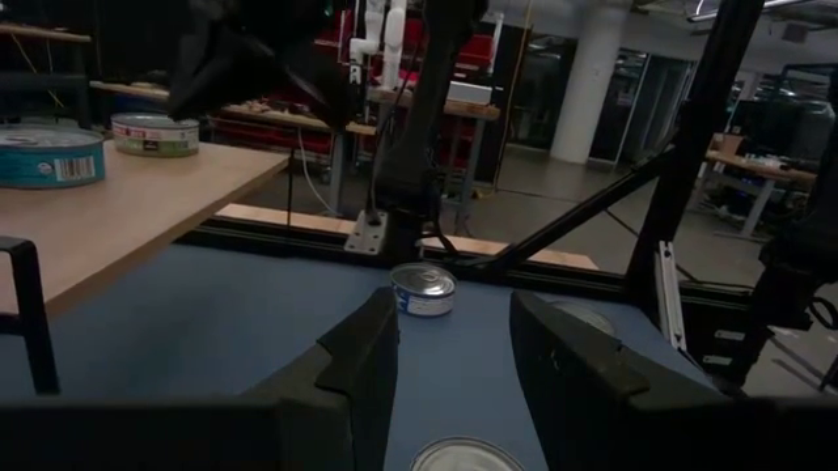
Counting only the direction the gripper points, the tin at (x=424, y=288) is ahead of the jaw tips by 37 cm.
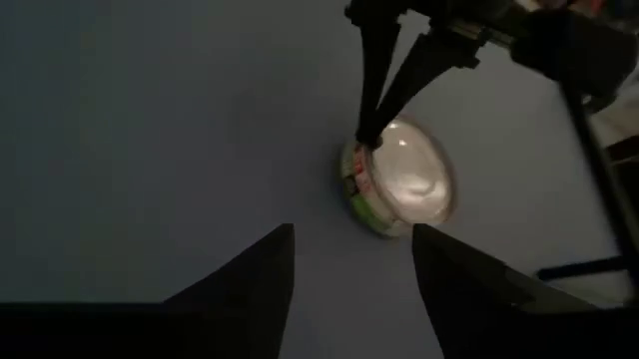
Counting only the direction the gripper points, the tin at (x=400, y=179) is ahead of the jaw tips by 12 cm.
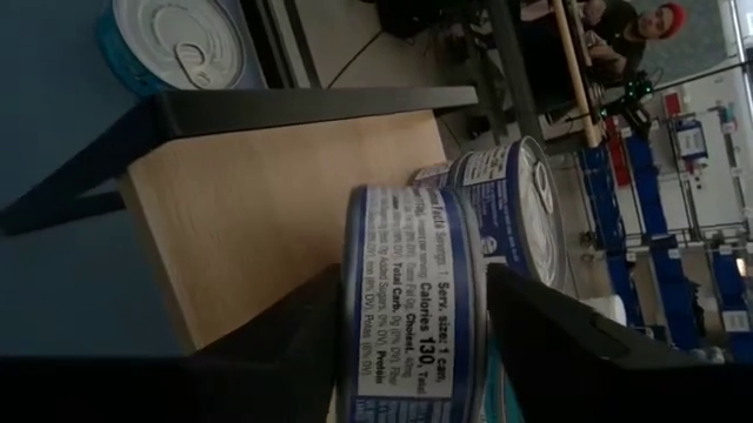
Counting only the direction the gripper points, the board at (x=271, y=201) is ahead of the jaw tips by 4 cm.
